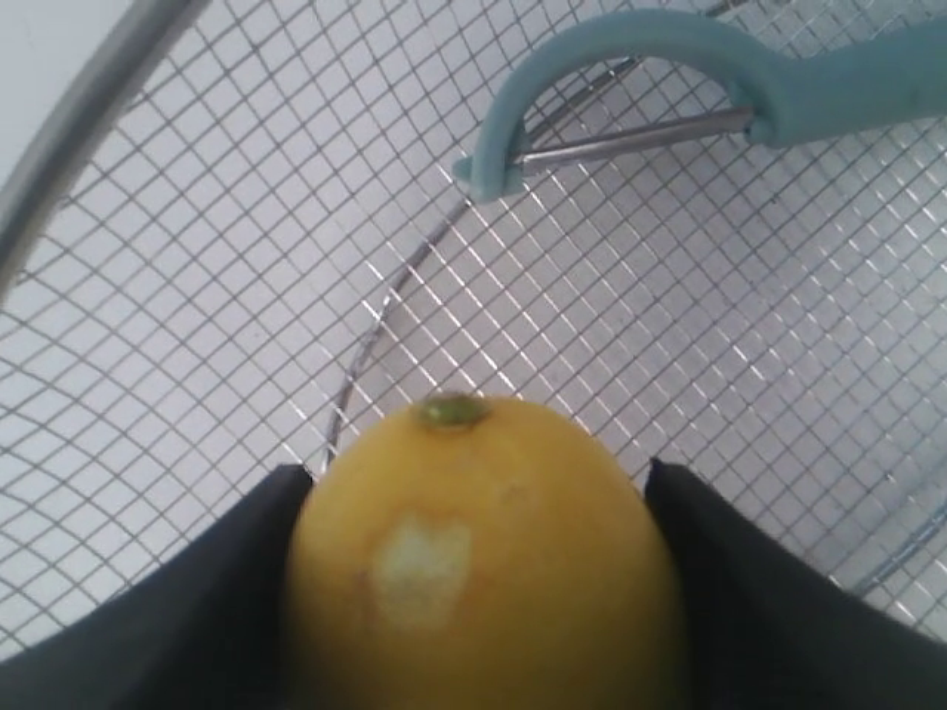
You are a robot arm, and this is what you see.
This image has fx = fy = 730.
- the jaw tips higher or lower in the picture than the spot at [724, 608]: higher
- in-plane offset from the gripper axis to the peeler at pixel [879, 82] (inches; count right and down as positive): [3, -3]
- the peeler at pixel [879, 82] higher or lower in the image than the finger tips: higher
